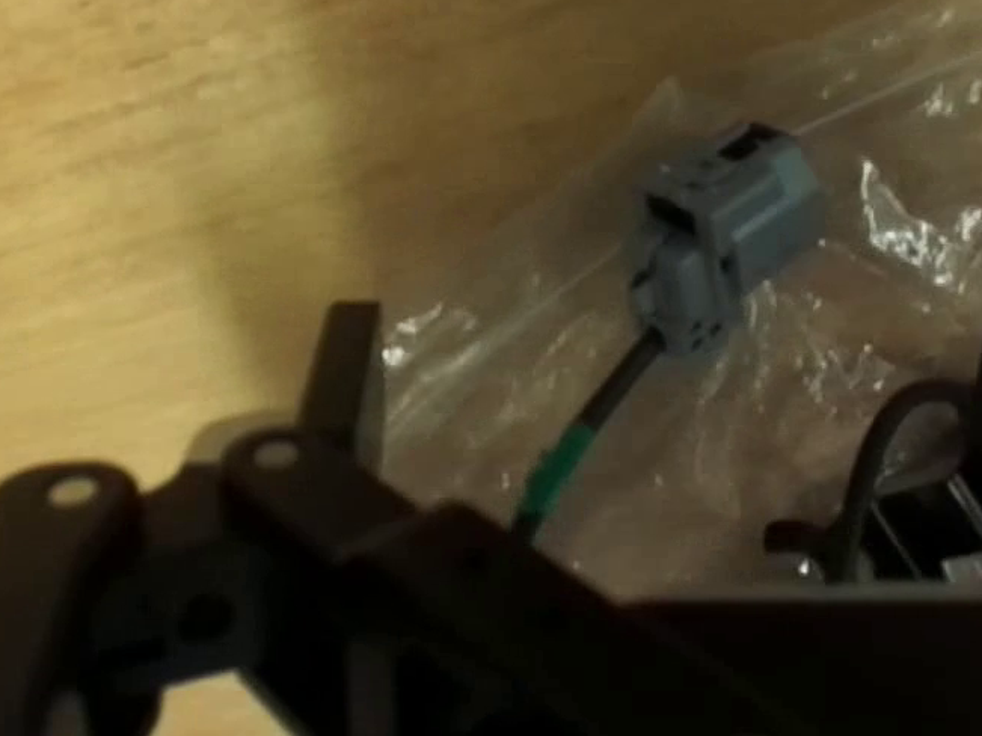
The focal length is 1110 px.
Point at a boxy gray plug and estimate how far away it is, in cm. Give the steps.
Pixel: (732, 196)
Edges: (635, 311), (795, 142)
Apparent size = √((795 - 635)² + (311 - 142)²) = 233 px
Actual size ≈ 3.8 cm
Distance = focal length × actual size / apparent size = 1110 × 3.8 / 233 = 18.1 cm
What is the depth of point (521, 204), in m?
0.19
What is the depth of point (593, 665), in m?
0.08
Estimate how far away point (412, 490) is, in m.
0.21
